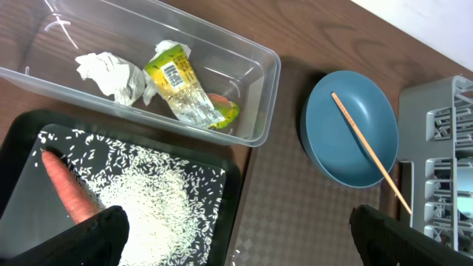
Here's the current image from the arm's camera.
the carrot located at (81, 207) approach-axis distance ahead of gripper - 14.2 centimetres
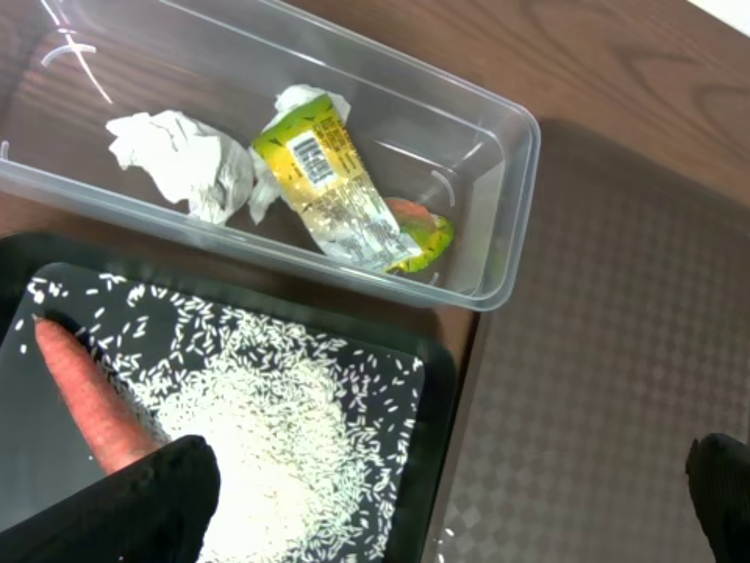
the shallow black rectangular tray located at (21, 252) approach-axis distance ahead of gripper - 20.0 centimetres
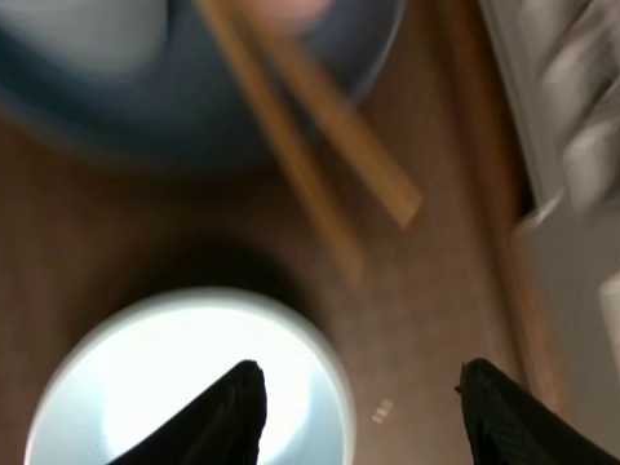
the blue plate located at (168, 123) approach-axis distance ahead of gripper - 13.8 centimetres
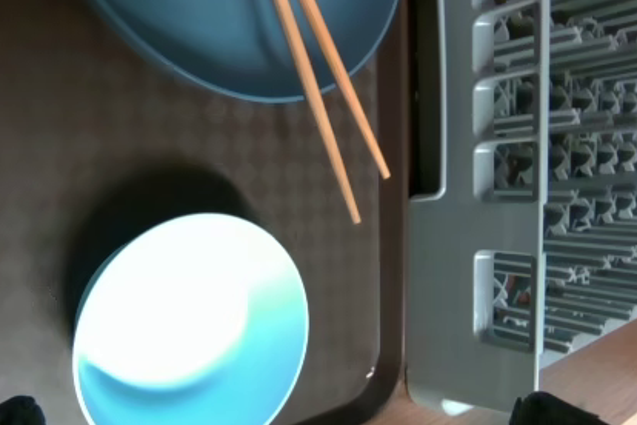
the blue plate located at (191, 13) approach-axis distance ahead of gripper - 21.7 centimetres
